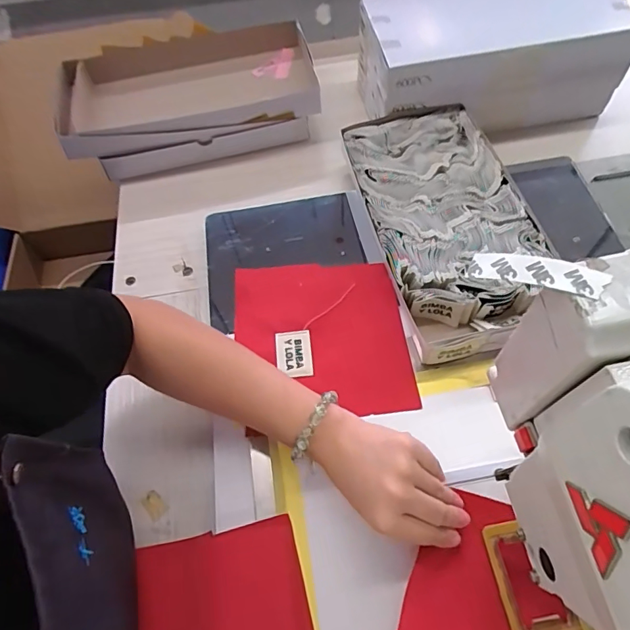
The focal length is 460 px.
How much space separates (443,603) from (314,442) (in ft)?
0.483

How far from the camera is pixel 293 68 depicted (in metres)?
0.654

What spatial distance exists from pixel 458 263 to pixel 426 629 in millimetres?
315

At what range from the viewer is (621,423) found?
6.94 inches

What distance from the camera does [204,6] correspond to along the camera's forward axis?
0.926 m

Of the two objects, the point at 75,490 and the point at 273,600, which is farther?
the point at 273,600

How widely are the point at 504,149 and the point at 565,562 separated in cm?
51.4

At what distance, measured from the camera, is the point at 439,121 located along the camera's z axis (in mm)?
563

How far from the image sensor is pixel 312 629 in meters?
0.353

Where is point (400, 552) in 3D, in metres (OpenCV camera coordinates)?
(0.069, 0.192, 0.369)

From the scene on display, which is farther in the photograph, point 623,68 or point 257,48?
point 257,48

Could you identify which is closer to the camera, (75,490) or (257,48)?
(75,490)

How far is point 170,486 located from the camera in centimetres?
42.6

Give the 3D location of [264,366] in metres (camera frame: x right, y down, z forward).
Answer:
(-0.043, 0.043, 0.383)

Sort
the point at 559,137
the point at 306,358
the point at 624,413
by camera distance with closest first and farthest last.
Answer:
the point at 624,413
the point at 306,358
the point at 559,137

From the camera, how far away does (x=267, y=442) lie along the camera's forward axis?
16.48 inches

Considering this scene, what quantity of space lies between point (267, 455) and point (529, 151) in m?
0.520

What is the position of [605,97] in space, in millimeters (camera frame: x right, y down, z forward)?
(381, -285, 600)

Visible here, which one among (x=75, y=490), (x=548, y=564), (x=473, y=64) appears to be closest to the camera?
(x=548, y=564)

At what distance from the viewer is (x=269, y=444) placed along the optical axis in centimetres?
41.5

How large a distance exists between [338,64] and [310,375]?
0.530 metres

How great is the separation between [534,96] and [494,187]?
173 mm

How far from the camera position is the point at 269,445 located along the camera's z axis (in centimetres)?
41.5
